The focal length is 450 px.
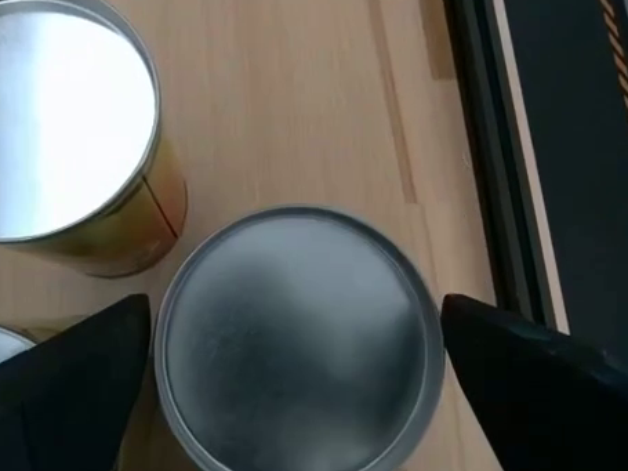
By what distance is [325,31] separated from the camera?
0.754 ft

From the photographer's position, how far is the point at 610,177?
1285 millimetres

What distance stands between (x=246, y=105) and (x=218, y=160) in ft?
0.10

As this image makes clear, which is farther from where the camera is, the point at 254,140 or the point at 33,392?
the point at 254,140

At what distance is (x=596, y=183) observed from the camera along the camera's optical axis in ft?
4.18

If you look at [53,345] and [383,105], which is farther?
[383,105]

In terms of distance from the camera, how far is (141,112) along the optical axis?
0.11 metres

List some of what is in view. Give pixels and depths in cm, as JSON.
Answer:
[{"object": "silver-topped can", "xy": [298, 343], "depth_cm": 9.2}]

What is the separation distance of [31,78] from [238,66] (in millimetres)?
121

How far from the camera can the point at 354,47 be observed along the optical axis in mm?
231

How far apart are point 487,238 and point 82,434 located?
0.818ft

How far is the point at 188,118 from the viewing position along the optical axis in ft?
0.68

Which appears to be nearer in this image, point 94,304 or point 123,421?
point 123,421

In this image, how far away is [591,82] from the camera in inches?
52.40

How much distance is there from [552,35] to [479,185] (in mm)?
1315

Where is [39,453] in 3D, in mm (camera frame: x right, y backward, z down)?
(-38, -58, 30)

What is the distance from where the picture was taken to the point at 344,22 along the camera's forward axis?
0.23 m

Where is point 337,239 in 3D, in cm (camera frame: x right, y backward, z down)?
(0.5, -10.1, 0.1)
